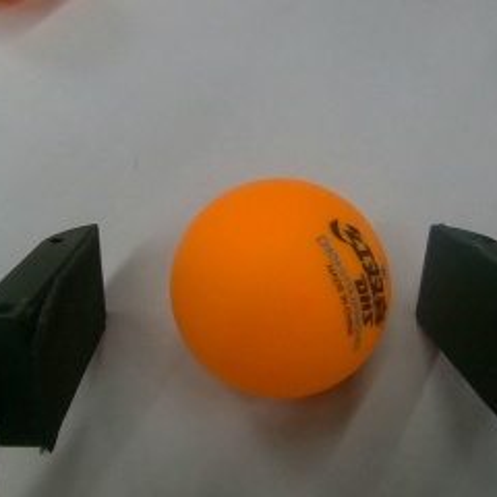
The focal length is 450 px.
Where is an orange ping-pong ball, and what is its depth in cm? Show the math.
Pixel: (280, 286)
Opposite edges: (170, 288), (390, 288)
Size in the image = 390 - 170 = 220 px
Physical size ≈ 3.6 cm
Distance = focal length × physical size / size in the image = 450 × 3.6 / 220 = 7.4 cm
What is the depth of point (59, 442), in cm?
9.1
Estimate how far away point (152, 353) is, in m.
0.099
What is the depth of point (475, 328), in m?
0.075
